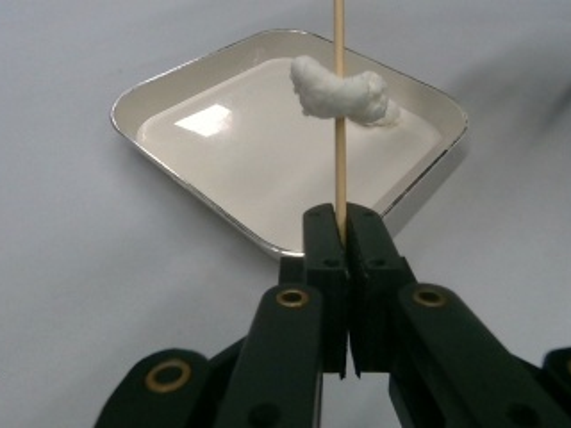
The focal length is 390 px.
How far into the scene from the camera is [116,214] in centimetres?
17.7

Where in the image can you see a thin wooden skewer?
[341, 161]

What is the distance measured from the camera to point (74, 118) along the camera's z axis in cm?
22.2

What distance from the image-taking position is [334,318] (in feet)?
0.254

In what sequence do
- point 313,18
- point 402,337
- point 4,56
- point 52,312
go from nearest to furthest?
1. point 402,337
2. point 52,312
3. point 4,56
4. point 313,18

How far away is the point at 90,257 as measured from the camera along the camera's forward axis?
0.161 m

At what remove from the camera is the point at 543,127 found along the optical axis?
237 millimetres

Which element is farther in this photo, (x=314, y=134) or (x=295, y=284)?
(x=314, y=134)

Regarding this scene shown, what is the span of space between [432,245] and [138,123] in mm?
164

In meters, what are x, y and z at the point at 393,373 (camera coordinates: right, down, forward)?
(0.021, 0.031, 0.074)

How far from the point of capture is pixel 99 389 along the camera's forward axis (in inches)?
5.04

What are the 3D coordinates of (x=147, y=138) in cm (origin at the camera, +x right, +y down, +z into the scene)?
(-7.4, -4.1, 21.0)

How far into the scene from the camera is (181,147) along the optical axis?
0.677 ft

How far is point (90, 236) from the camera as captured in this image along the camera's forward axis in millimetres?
168

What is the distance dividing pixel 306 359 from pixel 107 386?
0.332 feet

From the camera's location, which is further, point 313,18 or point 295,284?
point 313,18

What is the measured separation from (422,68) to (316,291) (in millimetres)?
258
